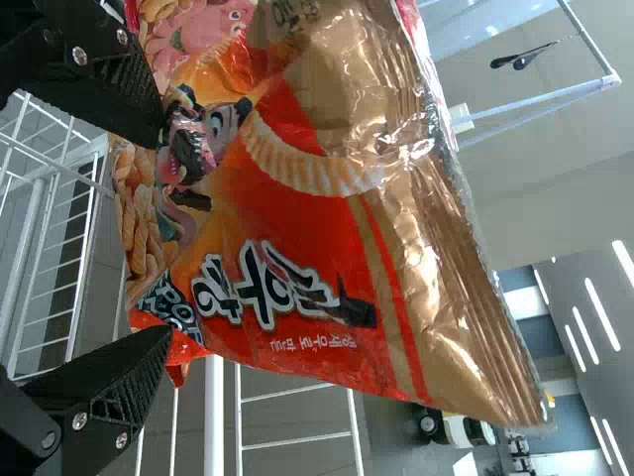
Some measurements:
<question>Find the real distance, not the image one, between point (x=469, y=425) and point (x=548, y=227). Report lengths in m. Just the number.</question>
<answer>3.1</answer>
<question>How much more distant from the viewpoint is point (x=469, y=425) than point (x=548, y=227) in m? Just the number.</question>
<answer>2.3</answer>
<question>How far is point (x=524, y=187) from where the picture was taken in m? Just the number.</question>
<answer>1.2</answer>
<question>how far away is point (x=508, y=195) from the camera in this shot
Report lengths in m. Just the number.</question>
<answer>1.3</answer>
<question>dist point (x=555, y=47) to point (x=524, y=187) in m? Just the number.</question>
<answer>0.6</answer>
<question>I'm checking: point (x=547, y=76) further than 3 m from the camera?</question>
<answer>No</answer>
